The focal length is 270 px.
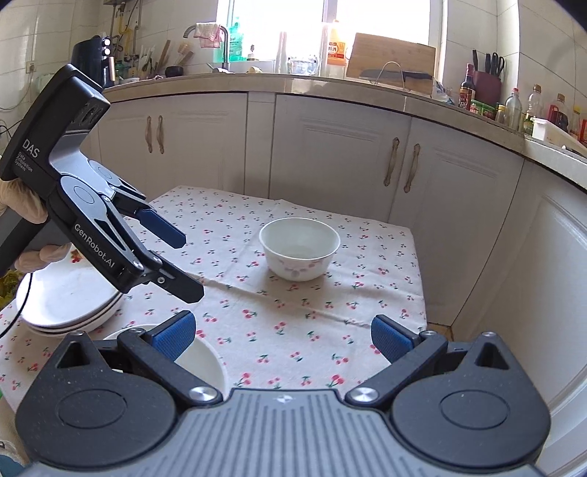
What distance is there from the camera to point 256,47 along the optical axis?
106.2 cm

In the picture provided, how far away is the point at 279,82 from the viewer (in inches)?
24.43

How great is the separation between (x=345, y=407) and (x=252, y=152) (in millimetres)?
829

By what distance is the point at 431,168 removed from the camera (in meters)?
0.652

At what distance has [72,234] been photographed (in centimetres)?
11.8

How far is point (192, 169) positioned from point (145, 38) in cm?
108.5

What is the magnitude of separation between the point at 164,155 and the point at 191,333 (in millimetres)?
954

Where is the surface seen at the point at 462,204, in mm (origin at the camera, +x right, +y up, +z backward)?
(520, 138, -670)

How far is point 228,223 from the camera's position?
1.631 feet

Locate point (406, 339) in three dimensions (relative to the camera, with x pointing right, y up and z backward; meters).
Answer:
(0.046, -0.033, -0.092)

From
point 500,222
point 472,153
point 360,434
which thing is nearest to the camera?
point 360,434

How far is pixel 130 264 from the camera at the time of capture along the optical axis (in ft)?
0.434

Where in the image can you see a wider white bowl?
[198, 363]

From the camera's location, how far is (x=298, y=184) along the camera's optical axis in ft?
2.653

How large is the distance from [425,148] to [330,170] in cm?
28.2

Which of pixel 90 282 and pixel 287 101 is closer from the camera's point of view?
pixel 90 282

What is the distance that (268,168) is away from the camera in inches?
31.97

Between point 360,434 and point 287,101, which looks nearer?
point 360,434
